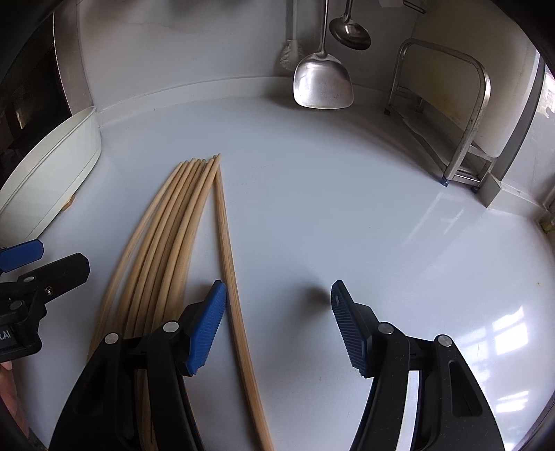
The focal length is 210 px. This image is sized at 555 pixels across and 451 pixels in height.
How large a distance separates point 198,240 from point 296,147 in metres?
0.15

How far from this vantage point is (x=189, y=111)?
1.004 feet

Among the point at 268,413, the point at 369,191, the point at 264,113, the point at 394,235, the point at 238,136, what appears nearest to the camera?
the point at 268,413

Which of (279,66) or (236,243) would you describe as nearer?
(236,243)

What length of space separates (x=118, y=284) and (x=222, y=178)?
129mm

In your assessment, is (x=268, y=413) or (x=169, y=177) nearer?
(x=268, y=413)

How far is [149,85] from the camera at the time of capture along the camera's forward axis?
0.995 ft

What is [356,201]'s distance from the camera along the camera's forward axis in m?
0.17

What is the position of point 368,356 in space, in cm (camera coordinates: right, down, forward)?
(3.4, 4.4, 6.5)

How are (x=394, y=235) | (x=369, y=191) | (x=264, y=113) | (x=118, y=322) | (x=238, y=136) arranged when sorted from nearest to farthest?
1. (x=118, y=322)
2. (x=394, y=235)
3. (x=369, y=191)
4. (x=238, y=136)
5. (x=264, y=113)

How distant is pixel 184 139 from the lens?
23.9 cm

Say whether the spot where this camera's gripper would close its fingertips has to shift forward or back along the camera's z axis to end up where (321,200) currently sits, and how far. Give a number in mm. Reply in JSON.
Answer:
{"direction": "forward", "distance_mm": 44}

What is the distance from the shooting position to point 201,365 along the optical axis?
73 mm

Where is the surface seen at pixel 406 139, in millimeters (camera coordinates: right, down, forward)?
(197, -149, 261)

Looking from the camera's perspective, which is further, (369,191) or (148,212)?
(369,191)

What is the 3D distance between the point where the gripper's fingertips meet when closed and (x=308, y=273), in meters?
0.02

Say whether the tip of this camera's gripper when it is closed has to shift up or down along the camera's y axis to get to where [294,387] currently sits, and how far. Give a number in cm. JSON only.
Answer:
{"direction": "down", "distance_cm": 4.4}

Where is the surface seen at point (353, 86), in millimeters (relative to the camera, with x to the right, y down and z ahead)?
(141, -277, 307)

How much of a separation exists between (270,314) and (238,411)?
6.1cm

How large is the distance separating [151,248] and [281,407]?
0.14 metres

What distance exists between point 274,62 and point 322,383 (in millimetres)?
443

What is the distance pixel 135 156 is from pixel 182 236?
0.18 m

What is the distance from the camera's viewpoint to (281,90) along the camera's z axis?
0.33 meters

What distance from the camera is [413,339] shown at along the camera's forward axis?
69 mm

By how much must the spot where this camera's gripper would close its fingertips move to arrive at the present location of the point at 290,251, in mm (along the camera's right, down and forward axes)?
(7, -26, 15)

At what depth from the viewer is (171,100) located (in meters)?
0.33

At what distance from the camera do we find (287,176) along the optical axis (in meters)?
0.19
